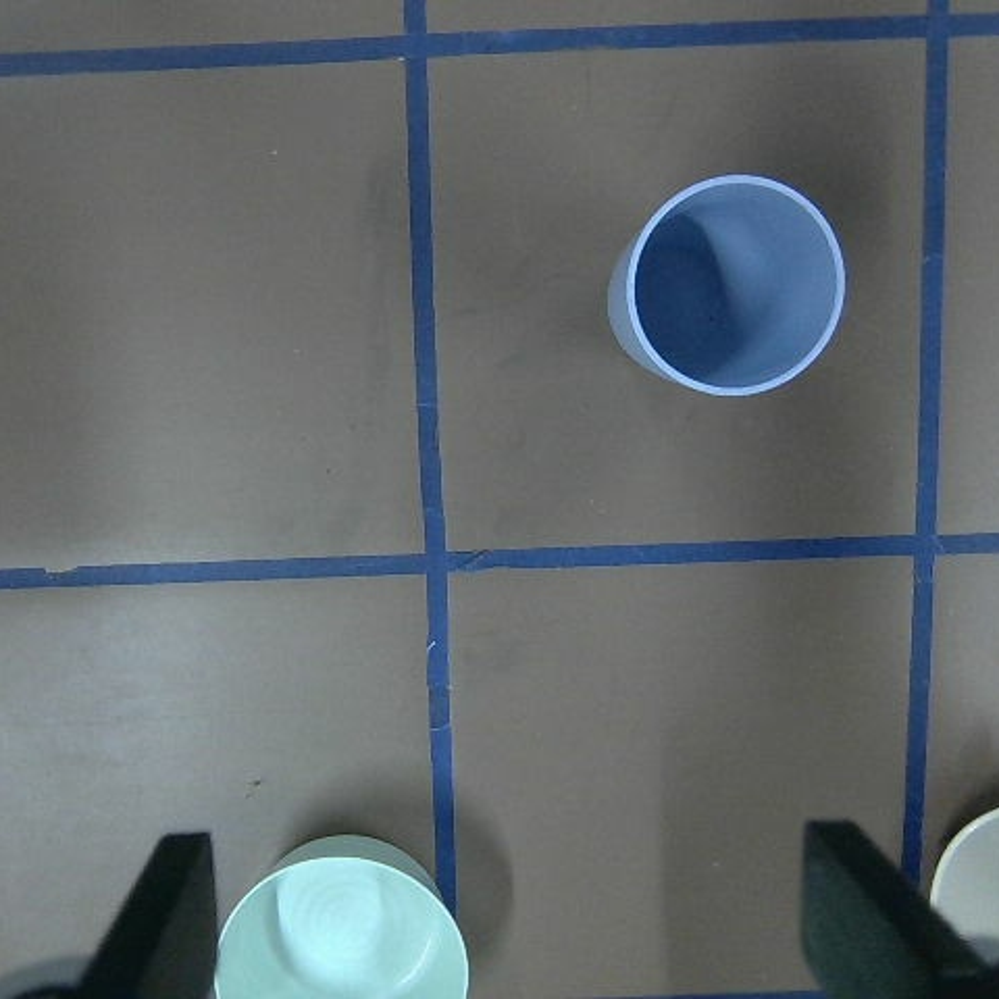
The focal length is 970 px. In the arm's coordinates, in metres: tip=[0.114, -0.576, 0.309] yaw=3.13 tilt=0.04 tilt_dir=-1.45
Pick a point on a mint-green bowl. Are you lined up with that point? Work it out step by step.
Mint-green bowl: at (346, 925)
Going straight down, the gripper lands at: (461, 571)
Gap right in the picture ≈ -0.062 m
Gap up in the picture ≈ -0.183 m
Picture right, in the arm's axes = (cos(yaw), sin(yaw)) = (cos(3.13), sin(3.13)) = (-1.000, 0.012)
Picture up, in the arm's axes = (-sin(yaw), cos(yaw)) = (-0.012, -1.000)
Move = gap right · picture right + gap up · picture up = -0.062 · (-1.000, 0.012) + (-0.183) · (-0.012, -1.000) = (0.064, 0.182) m
Goal = tip + move = (0.114, -0.576) + (0.064, 0.182) = (0.178, -0.394) m
Distance to move = √(0.064² + 0.182²) = 0.193 m
Lined up (within 0.02 m)? 0.193 ≥ 0.02, so no
